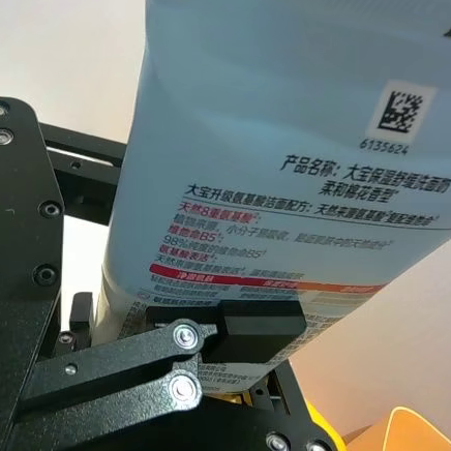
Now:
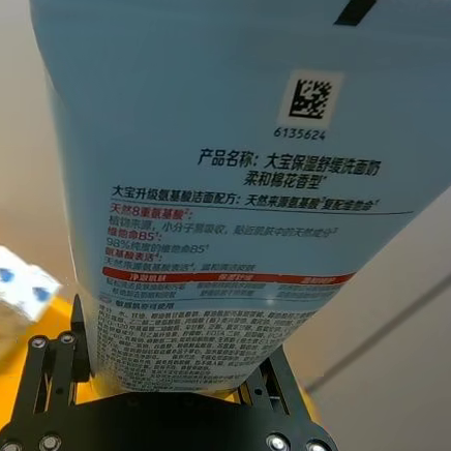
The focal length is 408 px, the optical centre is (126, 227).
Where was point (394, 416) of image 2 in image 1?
out of view
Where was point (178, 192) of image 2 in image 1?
moved
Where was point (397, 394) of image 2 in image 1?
out of view
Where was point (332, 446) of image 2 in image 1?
on the gripper
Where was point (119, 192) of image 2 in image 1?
moved
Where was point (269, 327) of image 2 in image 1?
on the gripper
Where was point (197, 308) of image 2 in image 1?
moved
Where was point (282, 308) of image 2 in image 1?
on the gripper
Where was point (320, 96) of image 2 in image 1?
on the gripper
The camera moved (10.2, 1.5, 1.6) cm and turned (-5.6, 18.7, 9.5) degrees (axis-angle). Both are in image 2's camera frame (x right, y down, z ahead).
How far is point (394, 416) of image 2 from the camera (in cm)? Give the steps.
In image 1: out of view, so can't triangulate
Estimated depth ≈ 41.6 cm
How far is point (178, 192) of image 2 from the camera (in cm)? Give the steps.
In image 1: it moved, so can't triangulate
Estimated depth ≈ 6.3 cm
